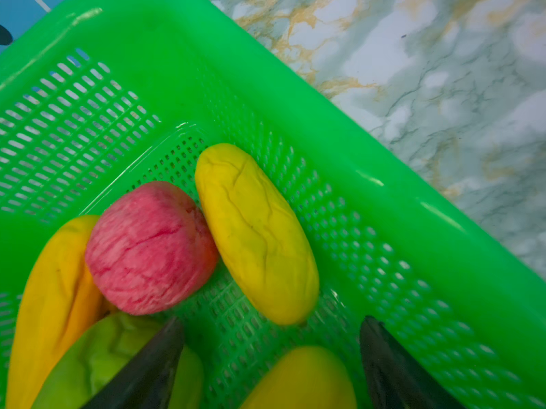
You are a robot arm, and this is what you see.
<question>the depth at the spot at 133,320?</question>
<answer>13.3 centimetres</answer>
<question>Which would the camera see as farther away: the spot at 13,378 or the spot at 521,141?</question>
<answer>The spot at 521,141</answer>
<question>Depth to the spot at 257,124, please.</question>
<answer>11.3 centimetres</answer>
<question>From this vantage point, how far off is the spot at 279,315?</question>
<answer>11.2 centimetres</answer>
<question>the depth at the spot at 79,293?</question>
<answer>13.8 centimetres</answer>
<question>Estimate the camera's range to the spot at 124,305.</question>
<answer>12.0 centimetres</answer>
